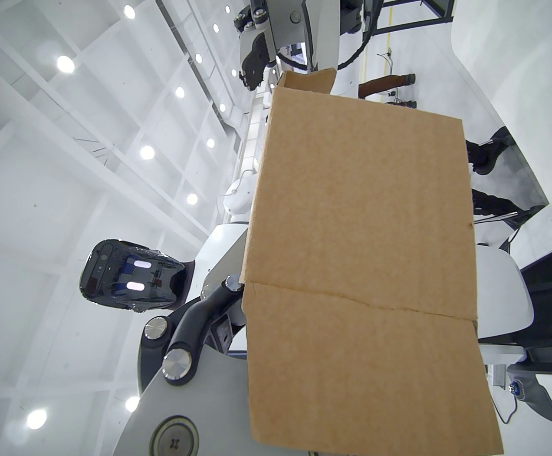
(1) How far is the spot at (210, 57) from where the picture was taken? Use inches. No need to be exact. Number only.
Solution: 222
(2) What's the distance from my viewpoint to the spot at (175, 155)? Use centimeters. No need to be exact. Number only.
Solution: 520
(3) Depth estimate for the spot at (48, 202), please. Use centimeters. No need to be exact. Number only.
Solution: 308
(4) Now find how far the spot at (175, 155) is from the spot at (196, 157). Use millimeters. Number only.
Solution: 691
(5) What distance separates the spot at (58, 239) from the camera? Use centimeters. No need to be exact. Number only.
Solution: 324
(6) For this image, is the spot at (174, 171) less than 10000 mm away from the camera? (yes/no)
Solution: yes
